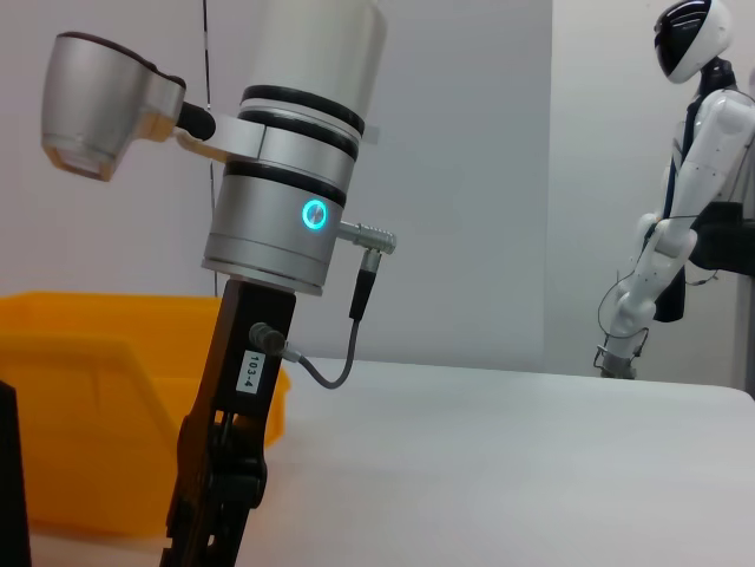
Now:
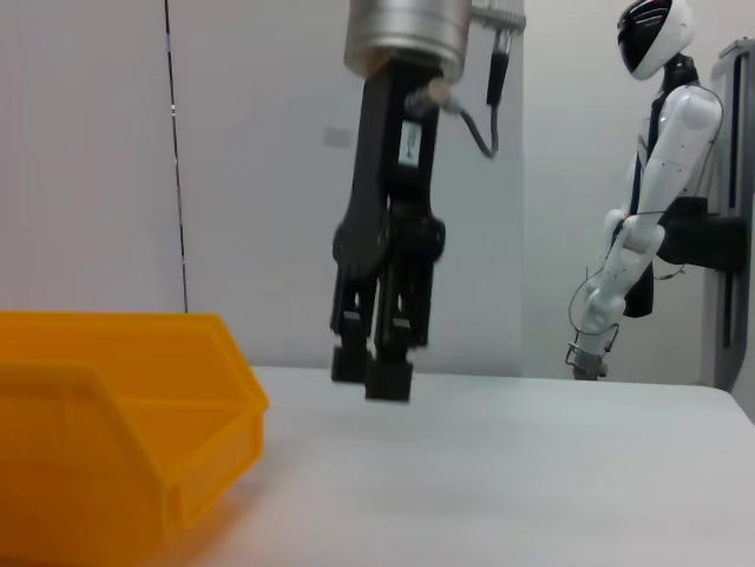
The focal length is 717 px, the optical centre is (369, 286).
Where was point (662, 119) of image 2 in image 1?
[697, 123]
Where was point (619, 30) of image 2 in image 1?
[656, 33]
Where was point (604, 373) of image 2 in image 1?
[632, 377]
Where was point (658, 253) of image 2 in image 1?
[690, 258]
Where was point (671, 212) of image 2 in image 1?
[705, 216]
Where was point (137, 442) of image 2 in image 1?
[165, 412]
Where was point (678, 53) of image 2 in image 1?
[716, 57]
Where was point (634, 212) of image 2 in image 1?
[667, 215]
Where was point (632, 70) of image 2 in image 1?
[668, 73]
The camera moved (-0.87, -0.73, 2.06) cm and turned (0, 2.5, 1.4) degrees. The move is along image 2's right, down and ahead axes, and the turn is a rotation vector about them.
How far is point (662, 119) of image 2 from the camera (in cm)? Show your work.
In image 1: (697, 123)
Lens distortion: small
With the camera's turn undone = (697, 123) rotated by (0, -2.5, -1.4) degrees = (656, 119)
Parallax in x = 656 - 662 = -6 px, too small to triangulate
Depth by eye ≈ 177.7 cm
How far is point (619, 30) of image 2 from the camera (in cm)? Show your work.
In image 1: (656, 33)
Lens distortion: small
With the camera's turn undone = (656, 33) rotated by (0, -2.5, -1.4) degrees = (614, 31)
Parallax in x = 614 - 619 = -5 px, too small to triangulate
Depth by eye ≈ 194.2 cm
